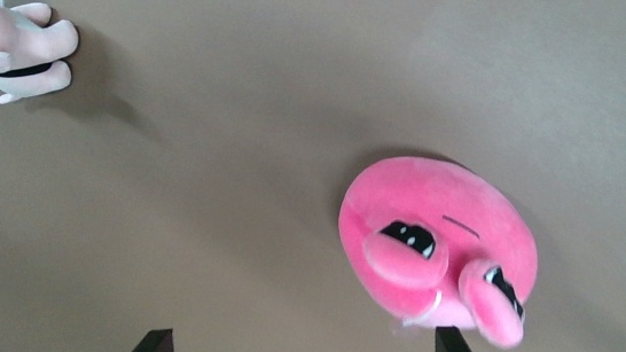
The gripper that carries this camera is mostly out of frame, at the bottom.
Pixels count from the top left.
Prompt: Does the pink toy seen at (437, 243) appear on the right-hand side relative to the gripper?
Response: yes

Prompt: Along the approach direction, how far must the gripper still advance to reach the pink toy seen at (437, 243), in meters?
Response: ~0.158 meters

